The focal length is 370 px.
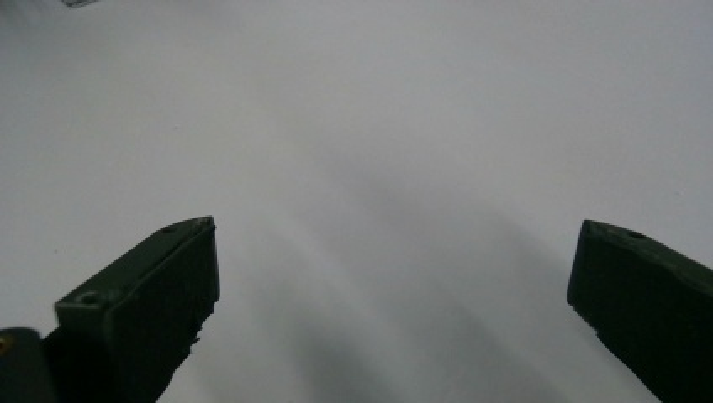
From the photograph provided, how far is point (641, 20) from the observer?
0.214 metres

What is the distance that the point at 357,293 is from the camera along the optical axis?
13.1 centimetres

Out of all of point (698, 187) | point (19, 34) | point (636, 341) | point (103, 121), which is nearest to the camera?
point (636, 341)

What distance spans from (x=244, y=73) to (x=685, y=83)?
230 millimetres

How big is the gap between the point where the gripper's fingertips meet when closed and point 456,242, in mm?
41

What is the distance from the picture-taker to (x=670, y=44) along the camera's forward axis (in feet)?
0.656

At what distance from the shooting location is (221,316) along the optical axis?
12.9 cm

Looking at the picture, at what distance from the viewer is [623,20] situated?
215 millimetres

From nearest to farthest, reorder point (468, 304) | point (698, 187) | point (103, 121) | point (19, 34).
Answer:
point (468, 304) → point (698, 187) → point (103, 121) → point (19, 34)

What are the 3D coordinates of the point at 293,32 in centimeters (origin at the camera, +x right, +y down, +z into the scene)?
(-3.9, -10.5, 22.7)

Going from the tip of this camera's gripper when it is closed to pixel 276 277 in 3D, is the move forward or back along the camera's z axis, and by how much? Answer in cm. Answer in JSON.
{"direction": "forward", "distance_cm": 2.4}

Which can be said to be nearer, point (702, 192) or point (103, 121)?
point (702, 192)

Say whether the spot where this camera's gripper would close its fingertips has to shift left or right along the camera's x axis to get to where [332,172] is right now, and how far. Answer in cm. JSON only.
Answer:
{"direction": "left", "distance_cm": 1.9}

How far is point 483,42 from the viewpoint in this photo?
0.690 feet

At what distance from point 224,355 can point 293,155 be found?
0.088 m

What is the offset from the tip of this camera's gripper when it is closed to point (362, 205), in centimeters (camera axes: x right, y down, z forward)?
(-0.6, -0.5, 4.0)

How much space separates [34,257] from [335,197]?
124 mm

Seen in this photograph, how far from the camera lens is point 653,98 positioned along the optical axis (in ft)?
0.583

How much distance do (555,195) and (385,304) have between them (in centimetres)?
8.4

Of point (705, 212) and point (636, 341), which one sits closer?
point (636, 341)

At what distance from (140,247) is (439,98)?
15.5 cm

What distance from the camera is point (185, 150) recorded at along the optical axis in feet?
0.576

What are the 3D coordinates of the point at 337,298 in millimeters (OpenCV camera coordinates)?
(-7, 35, 131)

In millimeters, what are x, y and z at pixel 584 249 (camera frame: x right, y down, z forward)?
(53, 11, 84)

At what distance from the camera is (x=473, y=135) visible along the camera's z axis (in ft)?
0.559

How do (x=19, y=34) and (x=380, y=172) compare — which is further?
(x=19, y=34)

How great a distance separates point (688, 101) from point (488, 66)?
94 millimetres
